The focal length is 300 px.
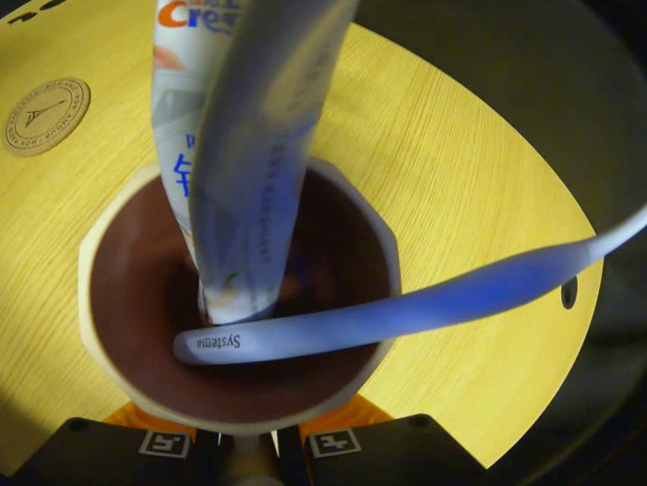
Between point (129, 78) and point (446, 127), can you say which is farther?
point (446, 127)

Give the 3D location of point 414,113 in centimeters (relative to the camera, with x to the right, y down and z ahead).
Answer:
(9.0, -12.7, 23.4)

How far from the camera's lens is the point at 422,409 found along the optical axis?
0.612ft

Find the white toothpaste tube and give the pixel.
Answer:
(243, 145)

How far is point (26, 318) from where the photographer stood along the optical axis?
0.112 metres

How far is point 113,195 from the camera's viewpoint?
0.148 metres

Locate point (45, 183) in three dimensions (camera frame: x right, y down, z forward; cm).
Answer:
(-18.7, -4.5, 13.0)

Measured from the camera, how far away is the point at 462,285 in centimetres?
5.0

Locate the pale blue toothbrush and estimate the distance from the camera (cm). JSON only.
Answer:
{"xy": [437, 306], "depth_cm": 5.1}

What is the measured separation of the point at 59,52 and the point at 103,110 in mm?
142

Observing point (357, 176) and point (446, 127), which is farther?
point (446, 127)

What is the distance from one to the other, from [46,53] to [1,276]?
27.0 centimetres

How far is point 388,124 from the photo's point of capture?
22.1 centimetres

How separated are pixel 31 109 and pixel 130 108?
108 millimetres

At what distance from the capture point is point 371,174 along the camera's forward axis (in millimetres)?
205

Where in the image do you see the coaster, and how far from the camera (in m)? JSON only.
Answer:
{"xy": [45, 115], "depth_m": 0.133}

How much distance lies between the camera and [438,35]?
196 millimetres

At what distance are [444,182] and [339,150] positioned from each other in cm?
9.6

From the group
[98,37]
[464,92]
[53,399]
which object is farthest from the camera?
[464,92]

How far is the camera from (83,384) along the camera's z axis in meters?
0.119

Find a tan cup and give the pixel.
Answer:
[133,301]
